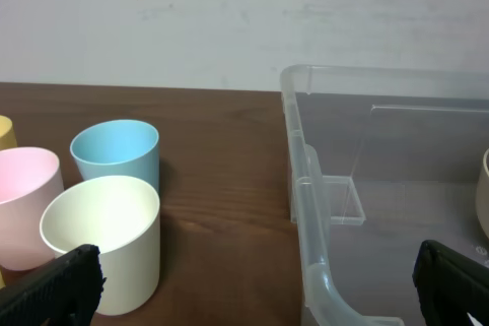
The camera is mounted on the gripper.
[request] hmm, the container at (395, 129)... left of my hand or right? Tell me briefly.
[reply] Right, no doubt.
